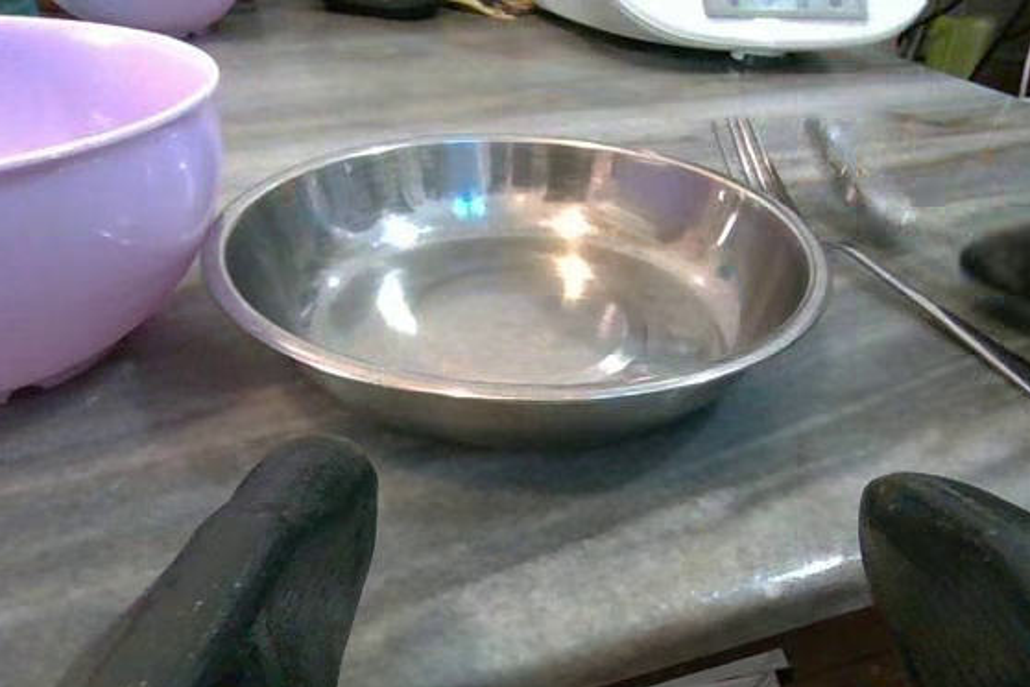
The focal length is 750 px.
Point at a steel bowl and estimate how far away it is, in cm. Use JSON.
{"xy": [484, 290], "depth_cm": 22.6}
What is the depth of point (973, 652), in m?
0.07
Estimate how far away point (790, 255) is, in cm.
21.1
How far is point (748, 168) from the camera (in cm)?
32.6
